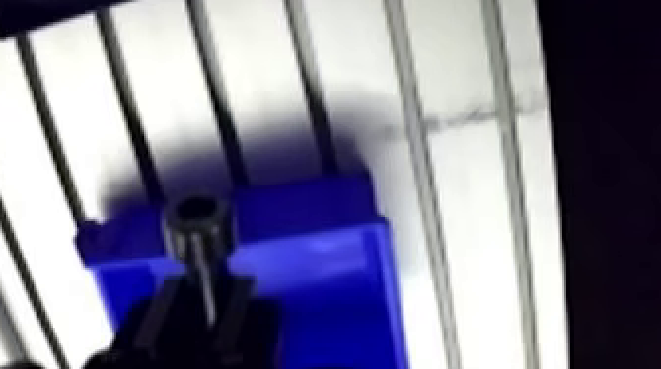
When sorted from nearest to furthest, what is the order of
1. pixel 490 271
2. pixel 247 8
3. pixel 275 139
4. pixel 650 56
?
pixel 247 8, pixel 275 139, pixel 490 271, pixel 650 56

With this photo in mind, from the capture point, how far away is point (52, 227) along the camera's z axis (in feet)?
1.408

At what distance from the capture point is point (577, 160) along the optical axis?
137.6cm

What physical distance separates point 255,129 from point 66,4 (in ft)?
0.404

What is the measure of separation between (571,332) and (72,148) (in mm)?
1344

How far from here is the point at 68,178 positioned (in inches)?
16.73

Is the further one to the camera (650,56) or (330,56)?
(650,56)

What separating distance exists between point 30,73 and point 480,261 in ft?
0.919

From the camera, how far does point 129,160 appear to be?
1.355 feet

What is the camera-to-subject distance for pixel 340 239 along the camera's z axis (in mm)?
429

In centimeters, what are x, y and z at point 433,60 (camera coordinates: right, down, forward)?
(5.4, -6.6, 39.2)

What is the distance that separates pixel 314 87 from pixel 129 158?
0.362 ft

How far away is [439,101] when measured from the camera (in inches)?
15.76

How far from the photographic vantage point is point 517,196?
1.405 ft

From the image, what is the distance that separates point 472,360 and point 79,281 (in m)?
0.249

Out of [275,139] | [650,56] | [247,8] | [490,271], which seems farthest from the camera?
[650,56]

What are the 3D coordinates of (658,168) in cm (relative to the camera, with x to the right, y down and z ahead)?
(63.9, -3.7, 138.3)

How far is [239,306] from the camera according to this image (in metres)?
0.158

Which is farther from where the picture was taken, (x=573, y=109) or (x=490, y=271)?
(x=573, y=109)

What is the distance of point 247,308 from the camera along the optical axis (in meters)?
0.161

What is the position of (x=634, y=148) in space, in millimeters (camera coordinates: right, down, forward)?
(580, -73, 1368)

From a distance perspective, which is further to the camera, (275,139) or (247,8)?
(275,139)

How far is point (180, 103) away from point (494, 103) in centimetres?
16.9
